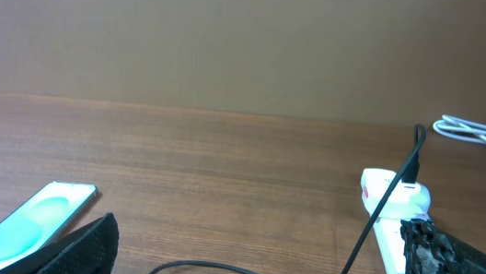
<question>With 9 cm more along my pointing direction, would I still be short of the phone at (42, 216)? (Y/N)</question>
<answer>Y</answer>
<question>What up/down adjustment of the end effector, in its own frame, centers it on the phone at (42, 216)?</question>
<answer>down: 16.5 cm</answer>
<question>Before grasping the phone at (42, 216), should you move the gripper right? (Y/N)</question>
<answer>N</answer>
